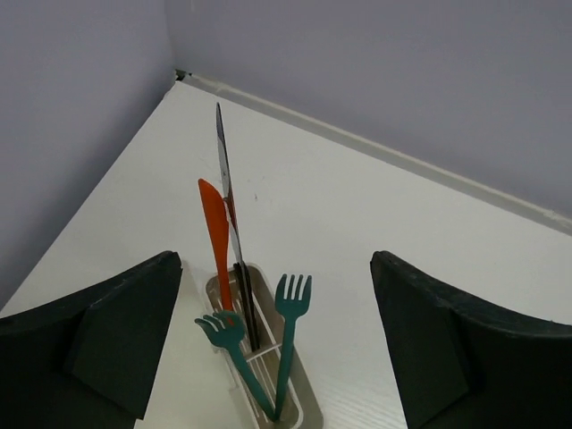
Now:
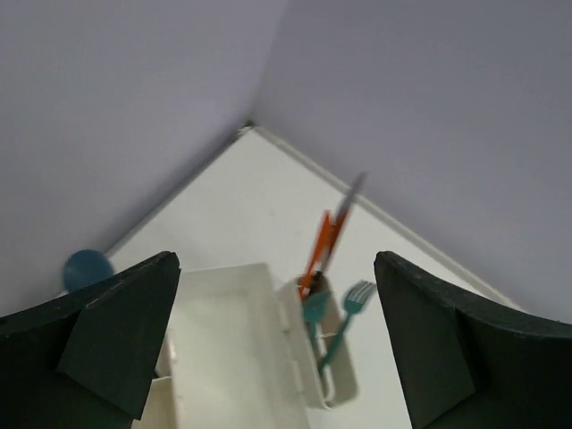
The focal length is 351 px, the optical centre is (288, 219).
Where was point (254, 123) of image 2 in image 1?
[183, 72]
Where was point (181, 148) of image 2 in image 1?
[73, 131]
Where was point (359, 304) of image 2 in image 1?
[299, 301]
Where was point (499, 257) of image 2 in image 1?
[529, 163]
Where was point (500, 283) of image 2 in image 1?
[536, 195]
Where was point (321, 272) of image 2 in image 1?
[240, 264]
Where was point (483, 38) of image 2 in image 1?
out of view
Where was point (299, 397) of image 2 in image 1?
out of view
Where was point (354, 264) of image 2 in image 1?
[336, 217]
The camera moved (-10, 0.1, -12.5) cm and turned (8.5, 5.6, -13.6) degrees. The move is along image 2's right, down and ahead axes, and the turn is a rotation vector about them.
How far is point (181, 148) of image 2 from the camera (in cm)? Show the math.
Same point in image 1: (73, 131)
Lens distortion: small
With the camera's turn undone = (73, 131) rotated by (-8.5, -5.6, 13.6) degrees = (54, 128)
Disparity in x = 54 - 181 = -127 px
Pixels from centre = 54 - 288 = -234 px
Depth = (focal length · move right - pixels from centre · move ahead) / disparity = (351 · (-10) - (-234) · (-12.5)) / (-127) = (-3510 - 2925) / (-127) = -6435 / (-127) = 50.7 cm
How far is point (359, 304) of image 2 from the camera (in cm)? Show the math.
Same point in image 1: (299, 301)
Lens distortion: small
With the camera's turn undone = (299, 301) rotated by (-8.5, -5.6, 13.6) degrees = (238, 355)
Disparity in x = 238 - 359 = -121 px
Pixels from centre = 238 - 288 = -50 px
Depth = (focal length · move right - pixels from centre · move ahead) / disparity = (351 · (-10) - (-50) · (-12.5)) / (-121) = (-3510 - 625) / (-121) = -4135 / (-121) = 34.2 cm
